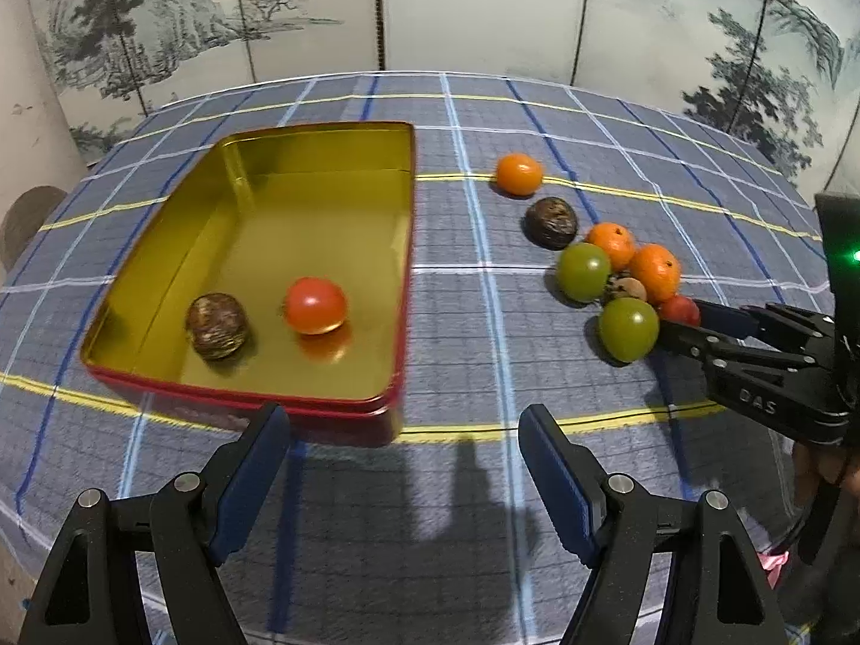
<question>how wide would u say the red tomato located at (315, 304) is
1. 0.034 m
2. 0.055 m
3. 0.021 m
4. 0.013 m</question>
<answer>1</answer>
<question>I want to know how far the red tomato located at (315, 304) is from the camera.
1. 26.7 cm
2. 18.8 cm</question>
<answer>2</answer>
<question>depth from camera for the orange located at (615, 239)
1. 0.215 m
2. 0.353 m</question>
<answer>1</answer>
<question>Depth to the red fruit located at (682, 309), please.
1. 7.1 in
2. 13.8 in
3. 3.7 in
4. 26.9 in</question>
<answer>1</answer>
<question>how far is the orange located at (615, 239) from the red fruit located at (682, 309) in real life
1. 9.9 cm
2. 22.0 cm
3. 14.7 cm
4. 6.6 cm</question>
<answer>4</answer>
